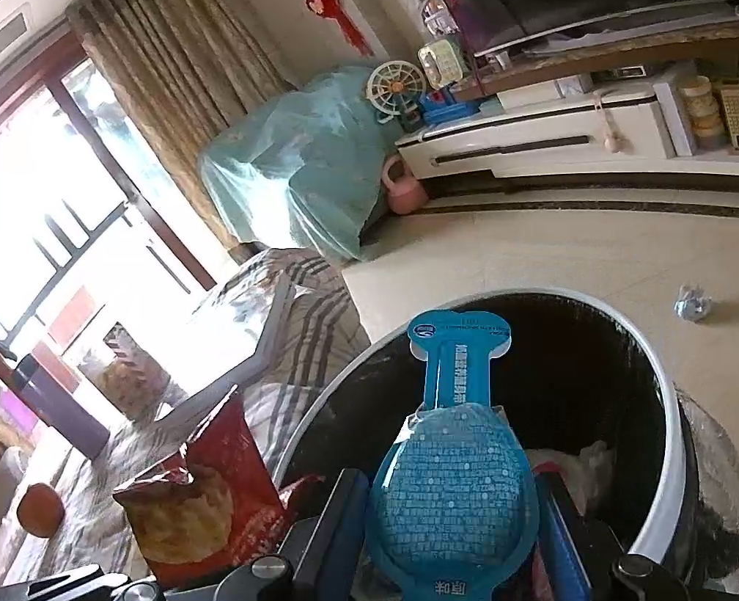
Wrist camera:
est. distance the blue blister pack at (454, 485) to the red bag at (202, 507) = 9.6 cm
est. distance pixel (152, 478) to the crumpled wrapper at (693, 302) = 87.8 cm
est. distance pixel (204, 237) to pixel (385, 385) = 260.4 cm
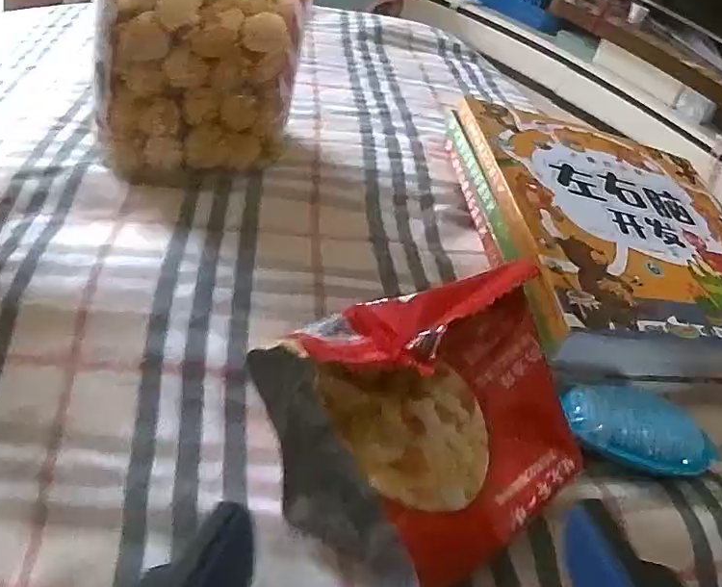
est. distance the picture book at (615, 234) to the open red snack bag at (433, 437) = 15.0 cm
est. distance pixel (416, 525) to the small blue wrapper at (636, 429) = 9.5 cm
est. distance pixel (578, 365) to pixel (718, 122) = 135.1 cm
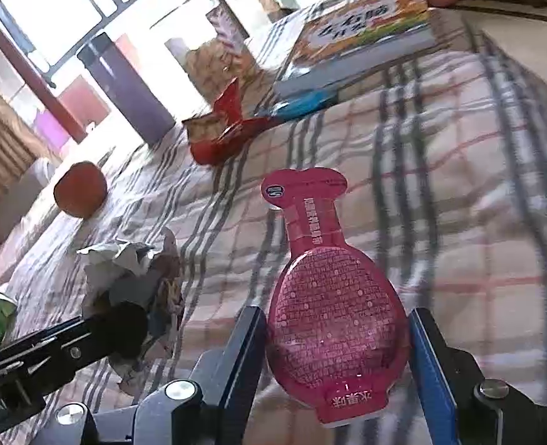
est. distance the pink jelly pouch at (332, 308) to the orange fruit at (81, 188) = 54.1 cm
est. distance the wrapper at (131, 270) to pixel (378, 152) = 15.1 cm
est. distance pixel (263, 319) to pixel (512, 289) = 9.4 cm
